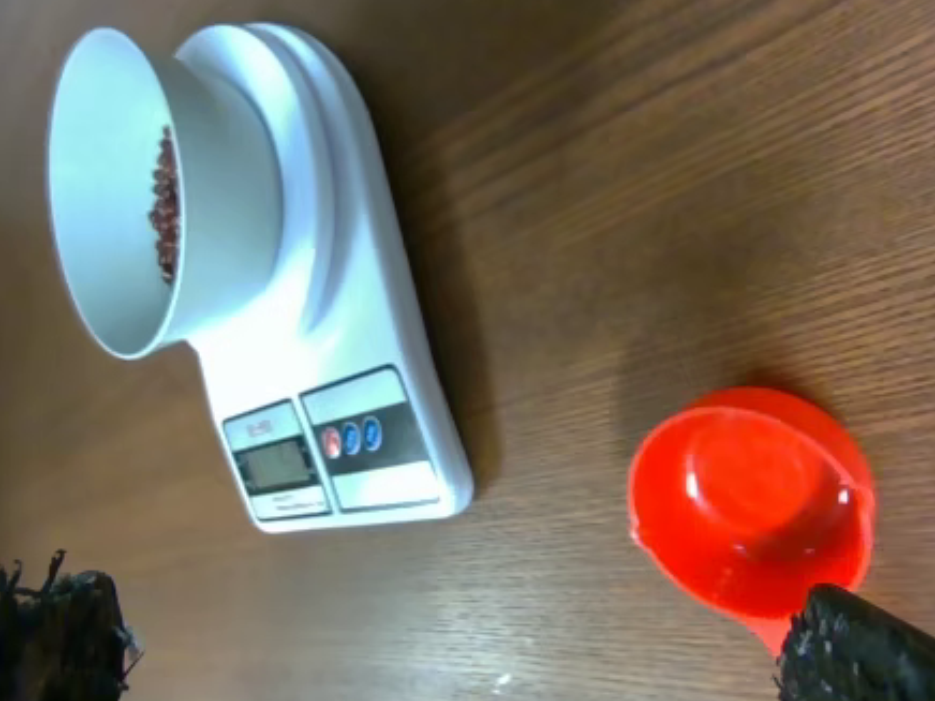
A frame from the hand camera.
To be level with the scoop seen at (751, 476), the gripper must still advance 0.084 metres.
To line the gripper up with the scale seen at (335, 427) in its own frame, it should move 0.056 metres left and 0.078 metres down.
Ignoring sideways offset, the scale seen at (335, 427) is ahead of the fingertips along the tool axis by 0.184 metres.
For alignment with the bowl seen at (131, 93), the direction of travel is left.
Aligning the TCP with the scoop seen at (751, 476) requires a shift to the right.
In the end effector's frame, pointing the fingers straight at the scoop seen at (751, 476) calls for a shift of 0.076 metres right and 0.034 metres down.
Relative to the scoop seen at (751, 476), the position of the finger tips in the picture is lower.
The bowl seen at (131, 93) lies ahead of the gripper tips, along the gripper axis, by 0.231 metres.
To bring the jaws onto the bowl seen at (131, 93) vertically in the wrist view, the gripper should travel 0.053 metres up.
